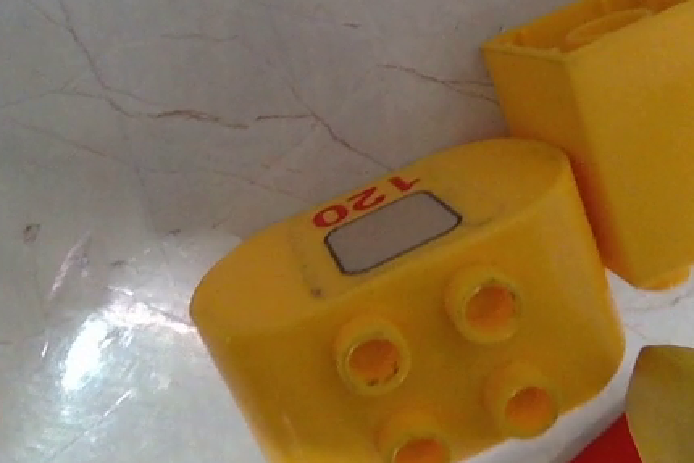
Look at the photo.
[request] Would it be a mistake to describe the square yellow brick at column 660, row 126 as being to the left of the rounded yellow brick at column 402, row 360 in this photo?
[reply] yes
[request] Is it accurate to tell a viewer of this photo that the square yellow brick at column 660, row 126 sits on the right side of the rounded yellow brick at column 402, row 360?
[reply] yes
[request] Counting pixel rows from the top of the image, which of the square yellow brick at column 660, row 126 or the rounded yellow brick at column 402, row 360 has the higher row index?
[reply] the rounded yellow brick
